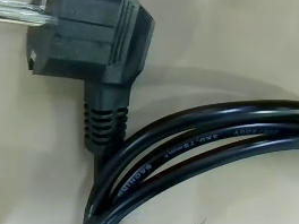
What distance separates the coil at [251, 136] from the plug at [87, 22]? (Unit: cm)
roughly 7.4 centimeters
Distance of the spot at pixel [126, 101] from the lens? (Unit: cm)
Roughly 13.9 centimeters.
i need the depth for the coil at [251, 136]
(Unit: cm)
Estimated at 15.0 centimeters.
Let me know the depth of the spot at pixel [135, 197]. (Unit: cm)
Roughly 14.4 centimeters.
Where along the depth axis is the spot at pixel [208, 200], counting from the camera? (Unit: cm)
Looks like 17.3 centimeters.
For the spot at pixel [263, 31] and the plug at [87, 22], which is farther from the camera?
The spot at pixel [263, 31] is further.
